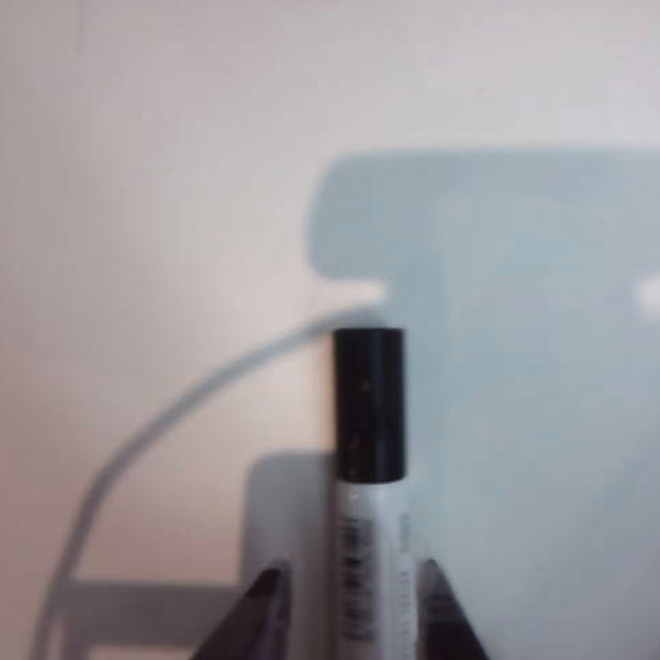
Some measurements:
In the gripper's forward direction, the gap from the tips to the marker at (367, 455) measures 3.0 centimetres.
